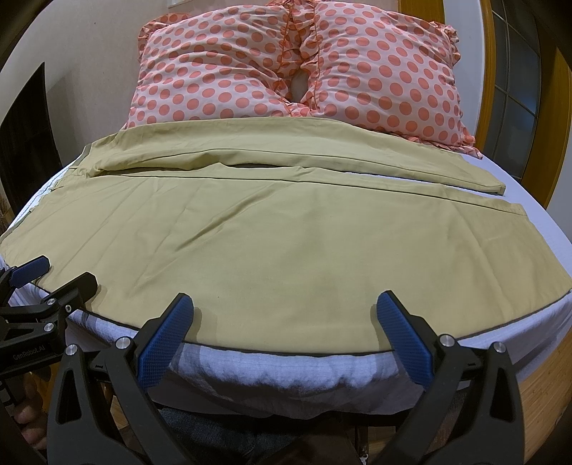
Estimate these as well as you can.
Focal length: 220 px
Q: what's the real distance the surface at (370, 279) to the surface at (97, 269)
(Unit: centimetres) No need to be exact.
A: 21 centimetres
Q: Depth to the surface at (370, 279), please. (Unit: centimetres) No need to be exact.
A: 13 centimetres
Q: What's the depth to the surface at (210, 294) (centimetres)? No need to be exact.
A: 12 centimetres
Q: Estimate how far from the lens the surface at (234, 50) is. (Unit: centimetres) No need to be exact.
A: 38 centimetres
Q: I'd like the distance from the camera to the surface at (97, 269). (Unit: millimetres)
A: 129 millimetres
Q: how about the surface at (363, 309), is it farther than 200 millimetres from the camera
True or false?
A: false
